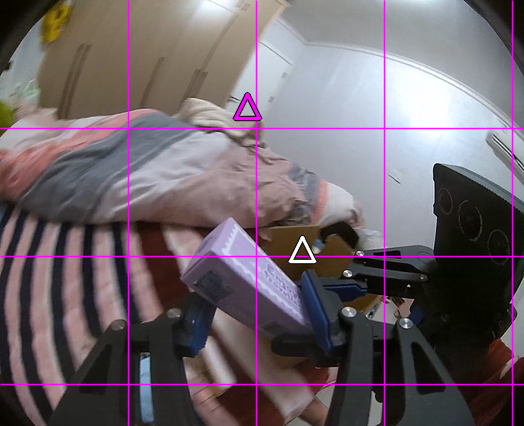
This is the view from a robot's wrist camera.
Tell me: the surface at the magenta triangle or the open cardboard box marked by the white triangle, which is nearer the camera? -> The open cardboard box marked by the white triangle.
